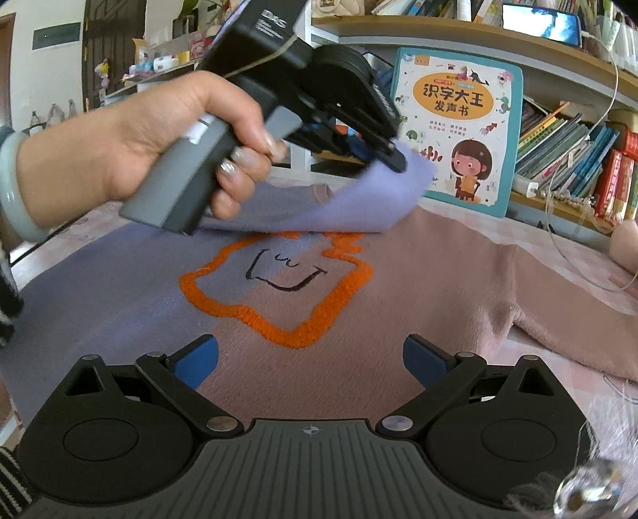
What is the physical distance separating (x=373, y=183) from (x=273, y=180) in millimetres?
317

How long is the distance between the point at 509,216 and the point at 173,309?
20.57 inches

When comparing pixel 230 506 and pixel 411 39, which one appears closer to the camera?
pixel 230 506

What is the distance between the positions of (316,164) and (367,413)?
0.563 m

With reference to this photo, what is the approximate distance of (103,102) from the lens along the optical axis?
1468 millimetres

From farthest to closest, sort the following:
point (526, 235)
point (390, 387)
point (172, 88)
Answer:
1. point (526, 235)
2. point (390, 387)
3. point (172, 88)

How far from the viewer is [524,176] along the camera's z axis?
0.428 metres

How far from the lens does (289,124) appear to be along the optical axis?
185 mm

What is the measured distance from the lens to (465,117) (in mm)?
407

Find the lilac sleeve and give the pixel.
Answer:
[359, 200]

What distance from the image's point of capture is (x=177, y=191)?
0.136 m

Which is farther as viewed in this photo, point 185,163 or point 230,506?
point 185,163

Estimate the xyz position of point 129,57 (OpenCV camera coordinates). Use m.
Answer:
(-1.048, -1.210, 1.165)

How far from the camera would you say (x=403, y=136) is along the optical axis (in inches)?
18.51

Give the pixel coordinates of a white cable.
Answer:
(547, 210)

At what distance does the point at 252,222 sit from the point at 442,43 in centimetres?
52.5

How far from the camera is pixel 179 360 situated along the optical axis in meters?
0.090

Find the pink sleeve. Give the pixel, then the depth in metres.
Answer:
(559, 311), 0.202 metres

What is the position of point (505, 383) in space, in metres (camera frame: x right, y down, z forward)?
(0.053, 0.032, 0.063)

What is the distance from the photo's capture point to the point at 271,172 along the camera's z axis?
586 millimetres
